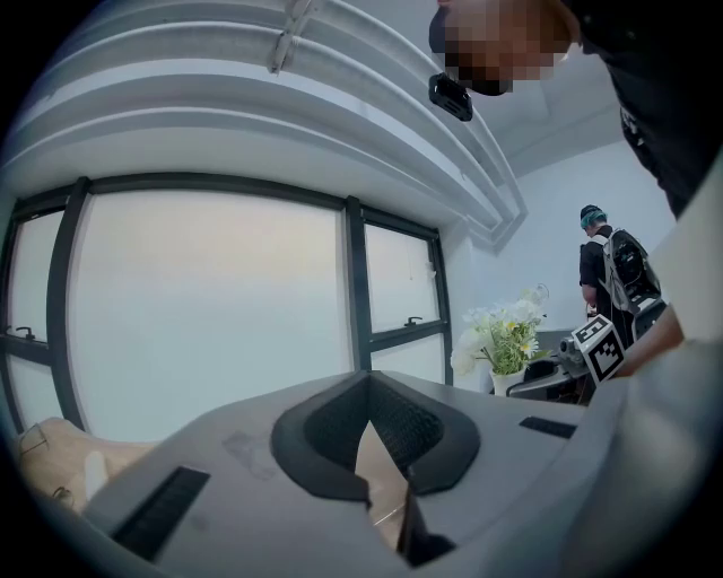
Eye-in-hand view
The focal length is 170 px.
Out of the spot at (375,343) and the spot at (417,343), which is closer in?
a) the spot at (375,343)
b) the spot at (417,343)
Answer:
a
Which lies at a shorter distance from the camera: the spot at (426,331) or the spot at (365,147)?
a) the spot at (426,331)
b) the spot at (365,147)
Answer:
b
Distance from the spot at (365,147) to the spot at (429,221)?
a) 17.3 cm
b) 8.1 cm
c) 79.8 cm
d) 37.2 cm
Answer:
c
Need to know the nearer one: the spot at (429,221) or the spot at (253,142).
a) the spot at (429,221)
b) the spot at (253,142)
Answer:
b
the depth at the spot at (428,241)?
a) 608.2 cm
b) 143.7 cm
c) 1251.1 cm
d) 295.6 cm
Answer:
b
